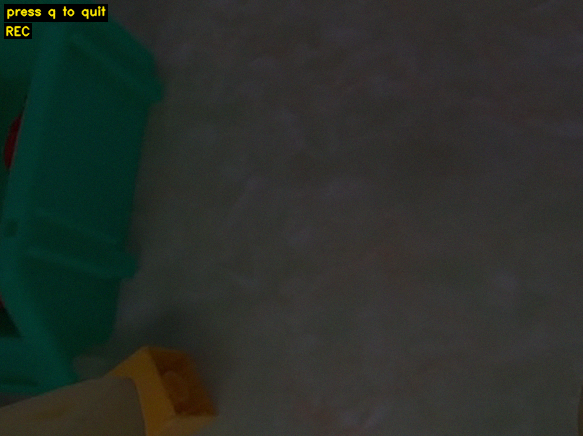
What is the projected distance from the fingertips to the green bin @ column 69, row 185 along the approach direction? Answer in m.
0.159 meters.

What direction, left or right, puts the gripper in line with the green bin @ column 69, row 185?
Left.

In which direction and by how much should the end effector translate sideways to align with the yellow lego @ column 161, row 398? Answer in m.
Left 0.071 meters.

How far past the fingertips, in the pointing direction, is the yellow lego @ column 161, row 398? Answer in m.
0.106 meters.

